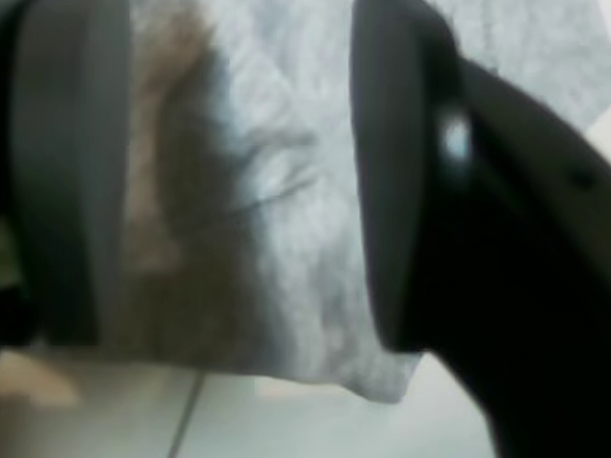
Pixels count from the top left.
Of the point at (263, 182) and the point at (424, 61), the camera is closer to the point at (424, 61).
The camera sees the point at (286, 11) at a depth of 15.5 cm.
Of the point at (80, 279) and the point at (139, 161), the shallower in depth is the point at (80, 279).
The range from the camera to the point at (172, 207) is 16.0 cm.
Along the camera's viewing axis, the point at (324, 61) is 15.9 cm out.
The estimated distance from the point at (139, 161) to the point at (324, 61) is 3.9 cm.
